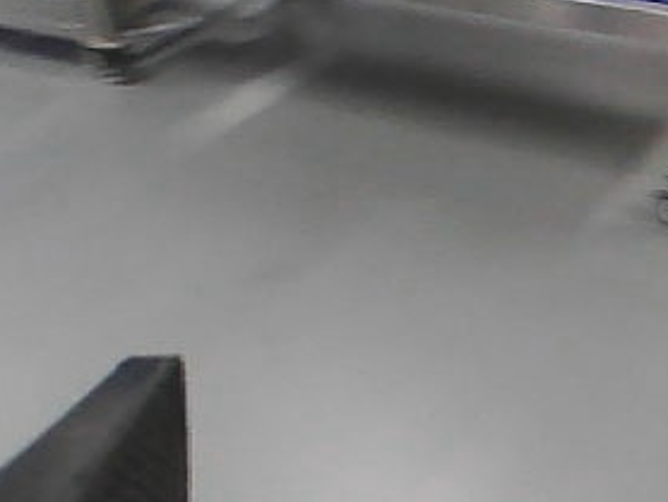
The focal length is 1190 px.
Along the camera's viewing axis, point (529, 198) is 218.5 centimeters out.
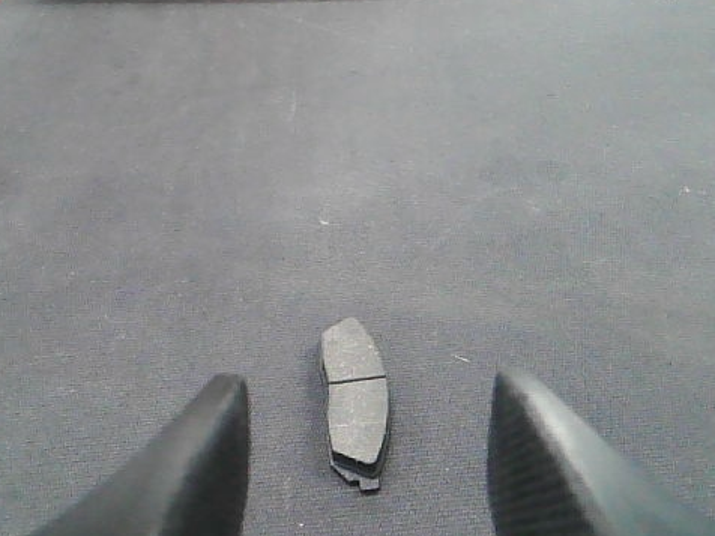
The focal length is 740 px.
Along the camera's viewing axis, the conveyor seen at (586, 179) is 56.9 centimeters out.
